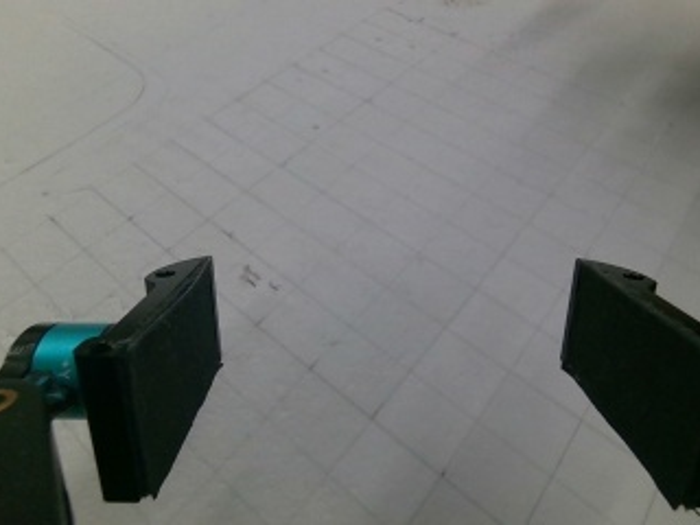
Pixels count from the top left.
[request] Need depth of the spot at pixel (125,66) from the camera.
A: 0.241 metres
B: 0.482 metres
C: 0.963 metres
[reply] A
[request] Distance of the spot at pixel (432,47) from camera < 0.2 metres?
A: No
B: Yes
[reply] A
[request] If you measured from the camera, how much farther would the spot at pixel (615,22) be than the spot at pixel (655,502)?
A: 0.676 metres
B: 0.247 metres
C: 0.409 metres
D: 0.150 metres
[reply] D
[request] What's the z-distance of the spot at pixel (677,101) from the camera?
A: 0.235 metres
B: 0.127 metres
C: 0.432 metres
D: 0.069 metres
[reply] A
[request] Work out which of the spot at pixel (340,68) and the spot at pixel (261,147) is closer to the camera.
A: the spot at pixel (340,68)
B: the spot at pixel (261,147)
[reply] B
